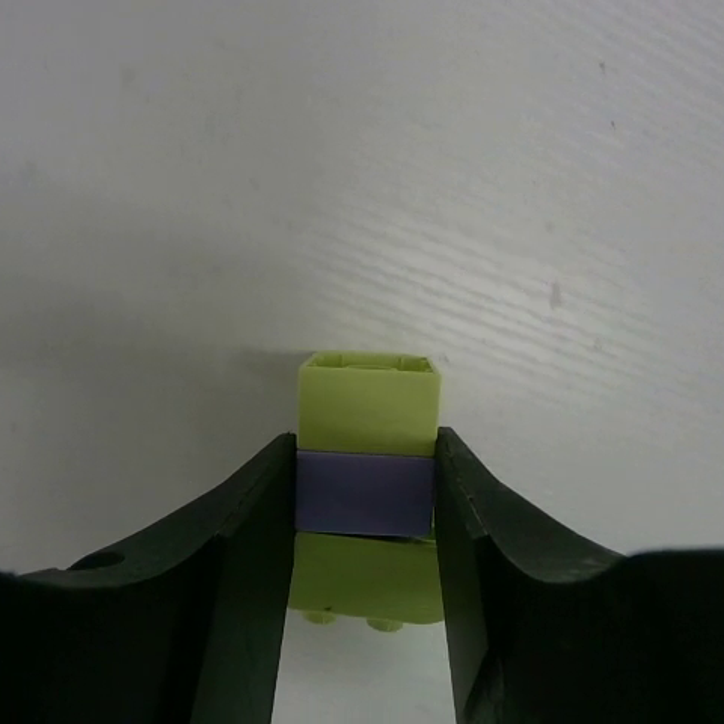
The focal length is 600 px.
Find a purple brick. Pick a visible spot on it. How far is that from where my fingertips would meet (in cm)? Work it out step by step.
Where the fingertips would meet: at (366, 443), depth ≈ 14.9 cm
Purple brick: at (349, 493), depth ≈ 13.4 cm
Forward = object depth - fingertip depth = 13.4 - 14.9 = -1.5 cm
Right of the fingertips ≈ -0.3 cm
Down from the fingertips ≈ 0.9 cm
Straight-line distance = sqrt(forward^2 + right^2 + down^2) = sqrt((-1.5)^2 + (-0.3)^2 + 0.9^2) = 1.8 cm
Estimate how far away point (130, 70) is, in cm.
14.8
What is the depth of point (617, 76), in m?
0.17
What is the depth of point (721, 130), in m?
0.18
